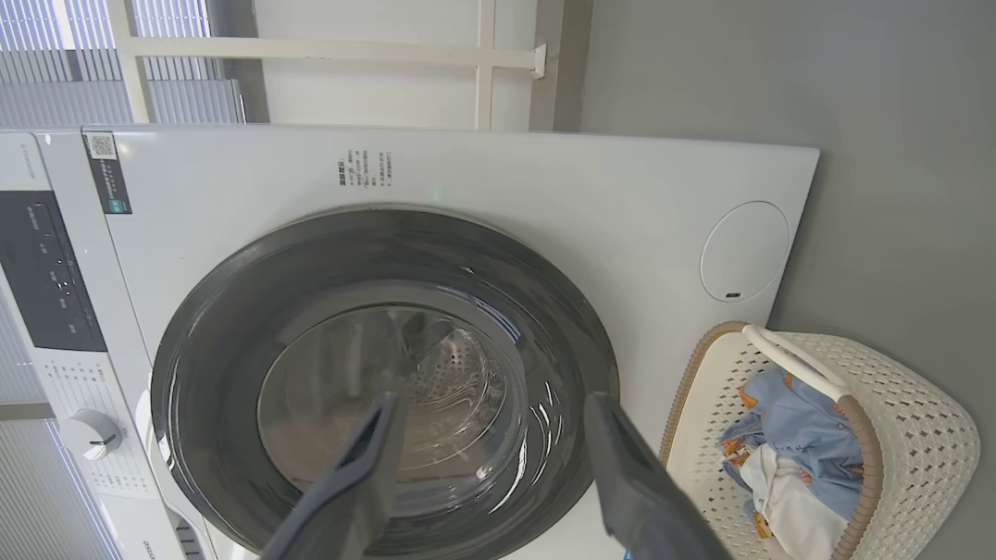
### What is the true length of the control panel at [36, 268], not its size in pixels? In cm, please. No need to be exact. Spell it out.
Fourteen centimetres

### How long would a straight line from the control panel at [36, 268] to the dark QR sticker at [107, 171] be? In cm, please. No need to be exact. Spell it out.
Eleven centimetres

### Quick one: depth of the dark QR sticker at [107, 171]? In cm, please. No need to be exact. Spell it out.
Thirty-six centimetres

